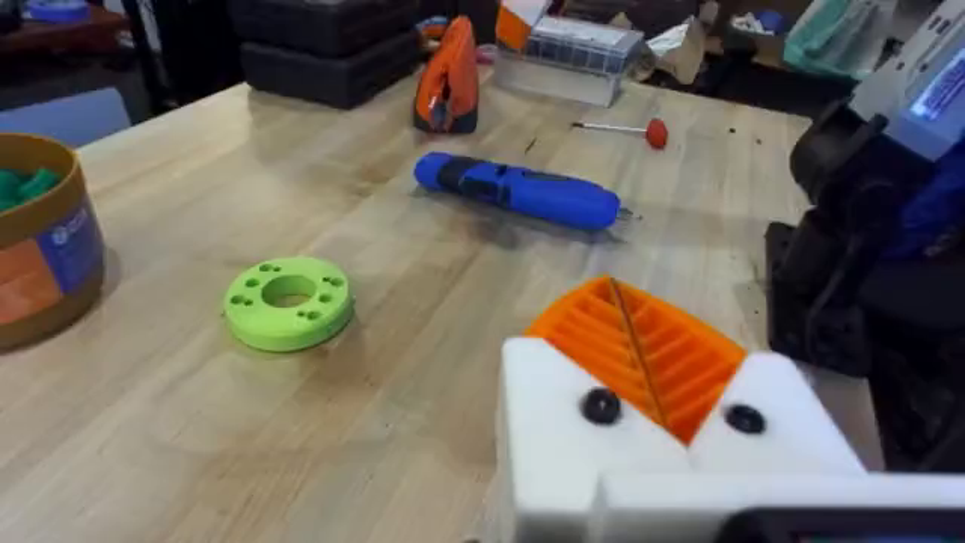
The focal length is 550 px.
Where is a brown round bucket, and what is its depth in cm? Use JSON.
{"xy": [52, 243], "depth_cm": 34.2}
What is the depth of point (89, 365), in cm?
35.4
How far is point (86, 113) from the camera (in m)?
1.341
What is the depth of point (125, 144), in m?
0.599
